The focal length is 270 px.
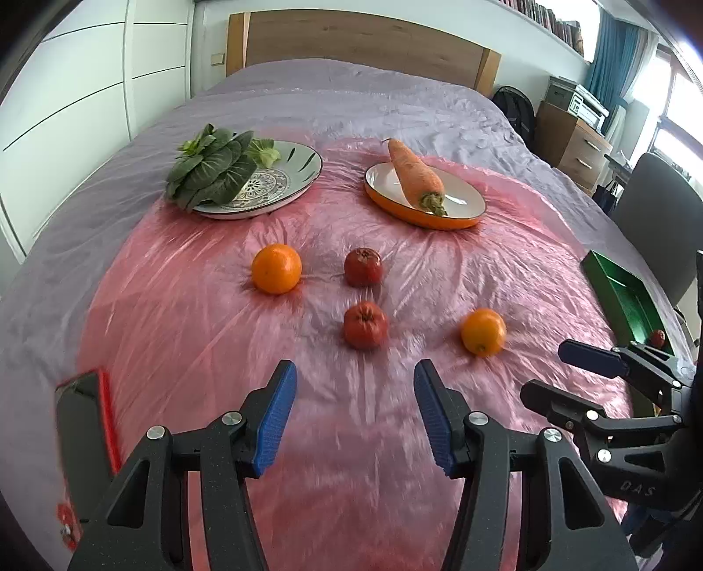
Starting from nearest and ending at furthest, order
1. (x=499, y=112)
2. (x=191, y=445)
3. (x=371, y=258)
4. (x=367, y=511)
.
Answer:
(x=191, y=445) → (x=367, y=511) → (x=371, y=258) → (x=499, y=112)

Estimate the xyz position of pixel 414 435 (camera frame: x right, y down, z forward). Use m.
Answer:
(0.037, 0.084, 0.144)

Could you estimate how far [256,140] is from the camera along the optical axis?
0.36m

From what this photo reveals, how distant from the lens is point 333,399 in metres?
0.15

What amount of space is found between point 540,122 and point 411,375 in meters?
2.03

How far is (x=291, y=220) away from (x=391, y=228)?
0.11 metres

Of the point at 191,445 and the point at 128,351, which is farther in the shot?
the point at 128,351

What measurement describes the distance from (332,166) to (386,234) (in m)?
0.16

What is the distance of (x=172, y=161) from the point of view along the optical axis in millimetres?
323

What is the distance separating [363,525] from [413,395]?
0.09m

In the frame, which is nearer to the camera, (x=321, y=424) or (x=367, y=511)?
(x=367, y=511)

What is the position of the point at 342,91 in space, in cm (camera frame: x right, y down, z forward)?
(-3.7, -75.0, 78.1)

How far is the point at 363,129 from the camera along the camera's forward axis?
48.2 centimetres

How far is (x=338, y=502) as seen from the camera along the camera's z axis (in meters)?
0.11

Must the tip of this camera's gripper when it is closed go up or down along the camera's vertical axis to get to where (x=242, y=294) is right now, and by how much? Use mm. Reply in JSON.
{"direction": "up", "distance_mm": 36}

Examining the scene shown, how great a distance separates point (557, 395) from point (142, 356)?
0.856 ft

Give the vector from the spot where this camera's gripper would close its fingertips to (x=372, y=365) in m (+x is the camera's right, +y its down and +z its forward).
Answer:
(0.013, 0.011, 0.045)

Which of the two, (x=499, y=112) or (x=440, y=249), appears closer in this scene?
(x=440, y=249)

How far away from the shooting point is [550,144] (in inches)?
46.36

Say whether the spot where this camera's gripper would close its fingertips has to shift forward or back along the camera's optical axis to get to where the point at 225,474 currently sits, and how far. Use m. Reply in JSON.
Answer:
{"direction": "back", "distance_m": 0.079}

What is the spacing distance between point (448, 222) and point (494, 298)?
108 mm

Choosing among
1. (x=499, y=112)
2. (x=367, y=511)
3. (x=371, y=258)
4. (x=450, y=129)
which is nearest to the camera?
(x=367, y=511)

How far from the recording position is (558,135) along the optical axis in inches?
42.95

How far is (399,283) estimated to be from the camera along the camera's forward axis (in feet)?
0.75

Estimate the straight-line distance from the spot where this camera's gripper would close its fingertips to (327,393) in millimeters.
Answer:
38

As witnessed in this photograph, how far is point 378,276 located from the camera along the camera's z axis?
0.712 ft

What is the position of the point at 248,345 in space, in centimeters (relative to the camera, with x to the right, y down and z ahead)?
(-6.9, 3.3, 16.8)
